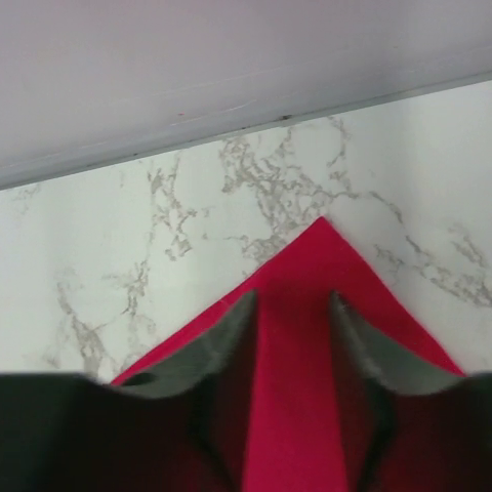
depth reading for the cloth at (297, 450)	14.9 centimeters
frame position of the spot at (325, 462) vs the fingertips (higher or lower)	lower
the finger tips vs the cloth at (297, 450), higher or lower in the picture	higher
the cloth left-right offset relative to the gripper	right by 0.2 centimeters
